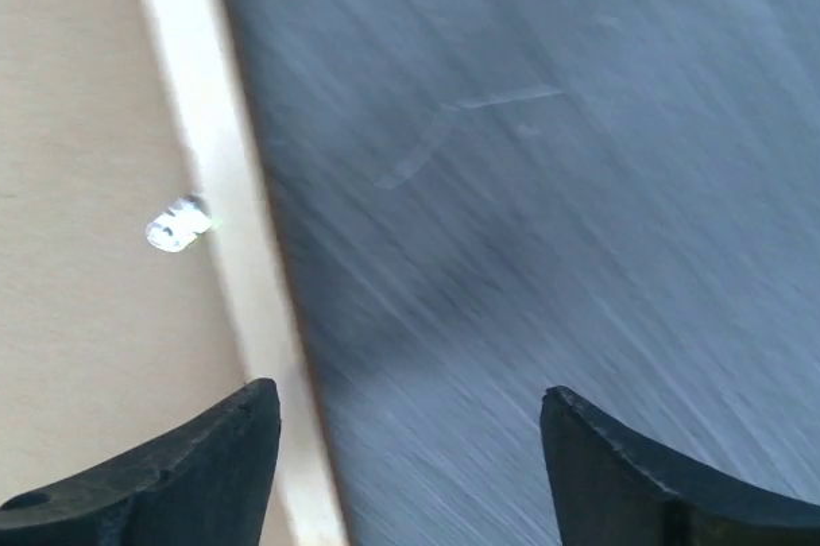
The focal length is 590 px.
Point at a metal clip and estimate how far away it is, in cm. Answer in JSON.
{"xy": [176, 225], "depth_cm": 15.1}
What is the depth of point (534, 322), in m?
0.180
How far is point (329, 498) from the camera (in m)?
0.182
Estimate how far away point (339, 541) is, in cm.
18.7
